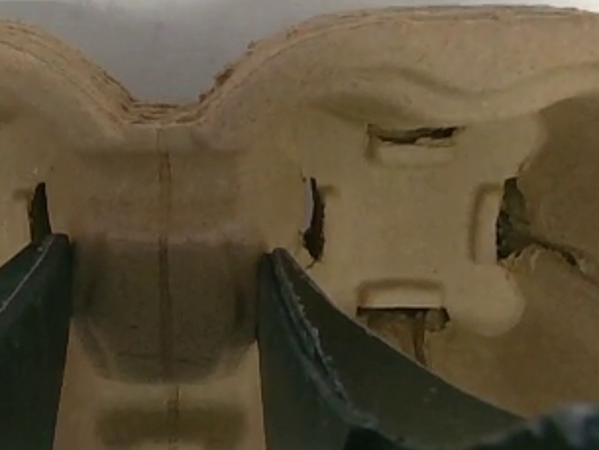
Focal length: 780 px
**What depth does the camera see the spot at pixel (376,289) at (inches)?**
7.3 in

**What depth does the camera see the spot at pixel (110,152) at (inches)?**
5.2 in

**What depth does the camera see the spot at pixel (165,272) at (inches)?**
5.5 in

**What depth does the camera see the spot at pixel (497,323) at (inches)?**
7.3 in

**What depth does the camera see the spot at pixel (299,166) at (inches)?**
6.5 in

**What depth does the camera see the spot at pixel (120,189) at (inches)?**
5.3 in

